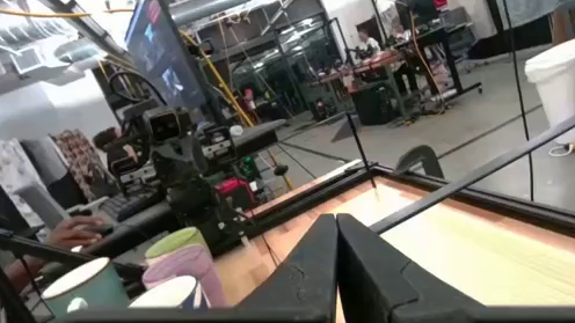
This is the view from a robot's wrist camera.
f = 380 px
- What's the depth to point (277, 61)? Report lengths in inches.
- 204.9 inches.
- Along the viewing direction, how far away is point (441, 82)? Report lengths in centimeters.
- 434.6 centimeters or so.
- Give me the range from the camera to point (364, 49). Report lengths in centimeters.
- It's roughly 476.5 centimeters from the lens.
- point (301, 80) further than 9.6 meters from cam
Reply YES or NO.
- NO
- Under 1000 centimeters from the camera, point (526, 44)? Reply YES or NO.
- YES
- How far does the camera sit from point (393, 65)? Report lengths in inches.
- Looks like 170.5 inches.
